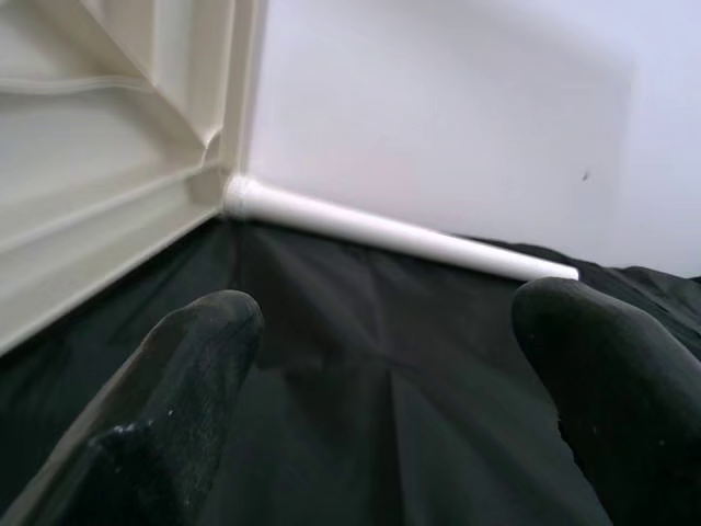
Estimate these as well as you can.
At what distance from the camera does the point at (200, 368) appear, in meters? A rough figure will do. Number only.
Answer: 0.07
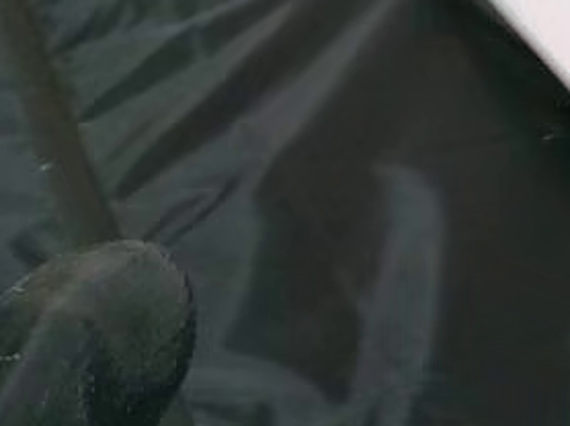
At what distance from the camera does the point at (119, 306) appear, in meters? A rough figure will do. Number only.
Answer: 0.08
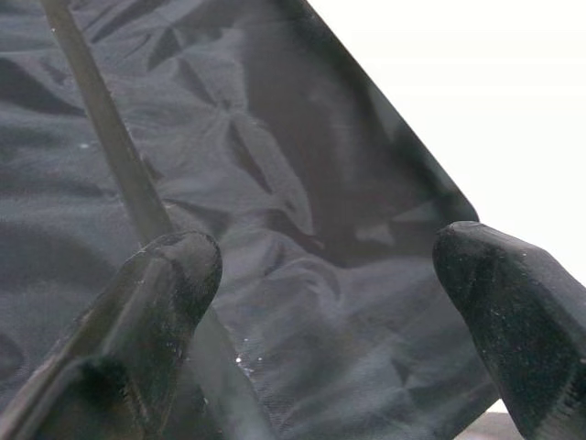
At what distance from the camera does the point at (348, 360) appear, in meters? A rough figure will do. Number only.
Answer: 0.18
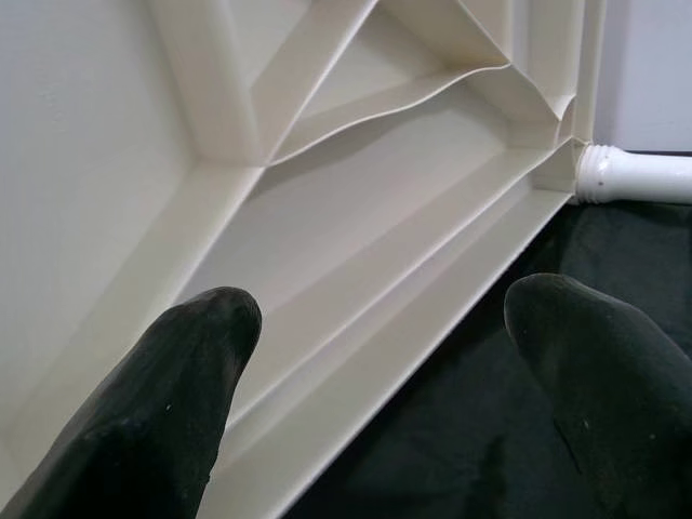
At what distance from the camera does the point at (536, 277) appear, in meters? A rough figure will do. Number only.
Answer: 0.08
